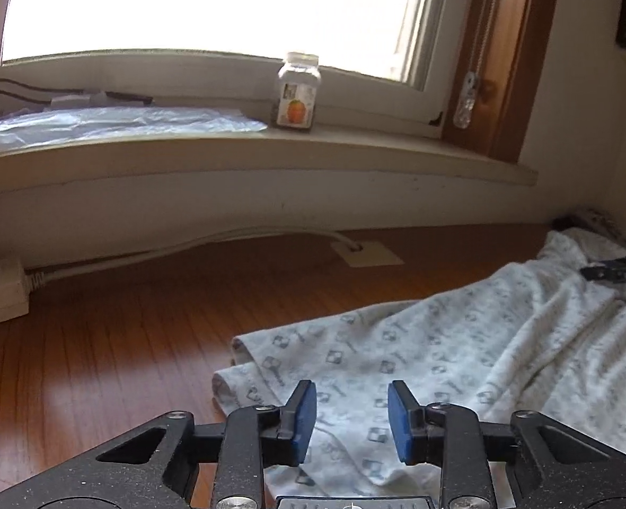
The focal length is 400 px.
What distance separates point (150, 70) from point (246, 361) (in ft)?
1.077

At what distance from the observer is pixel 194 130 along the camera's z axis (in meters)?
0.328

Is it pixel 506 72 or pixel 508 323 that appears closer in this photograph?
pixel 508 323

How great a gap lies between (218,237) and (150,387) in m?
0.171

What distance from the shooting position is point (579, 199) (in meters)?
0.799

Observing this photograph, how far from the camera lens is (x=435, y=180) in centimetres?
51.9

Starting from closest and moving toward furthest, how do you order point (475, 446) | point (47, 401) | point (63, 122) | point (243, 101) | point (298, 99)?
point (475, 446)
point (47, 401)
point (63, 122)
point (298, 99)
point (243, 101)

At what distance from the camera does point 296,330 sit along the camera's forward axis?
0.834 feet

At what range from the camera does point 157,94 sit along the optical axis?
0.387 meters

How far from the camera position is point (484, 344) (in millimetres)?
269

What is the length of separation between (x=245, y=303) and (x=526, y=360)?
0.222m

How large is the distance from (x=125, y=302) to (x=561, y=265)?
497mm

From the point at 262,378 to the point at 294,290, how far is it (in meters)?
0.128

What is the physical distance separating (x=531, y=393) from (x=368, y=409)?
121 millimetres

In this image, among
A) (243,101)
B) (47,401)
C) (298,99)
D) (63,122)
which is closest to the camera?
(47,401)

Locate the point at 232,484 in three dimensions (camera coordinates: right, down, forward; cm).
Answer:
(-1.6, 4.3, 6.5)

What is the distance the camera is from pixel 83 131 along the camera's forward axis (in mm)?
276

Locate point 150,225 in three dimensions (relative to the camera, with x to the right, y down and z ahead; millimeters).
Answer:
(-153, -30, 351)

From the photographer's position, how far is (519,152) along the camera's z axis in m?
0.572

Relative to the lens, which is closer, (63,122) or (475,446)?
(475,446)

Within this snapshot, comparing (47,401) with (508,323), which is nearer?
(47,401)

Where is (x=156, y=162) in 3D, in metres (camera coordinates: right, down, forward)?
(-0.126, -0.075, 0.295)

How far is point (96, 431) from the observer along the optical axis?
0.172 meters
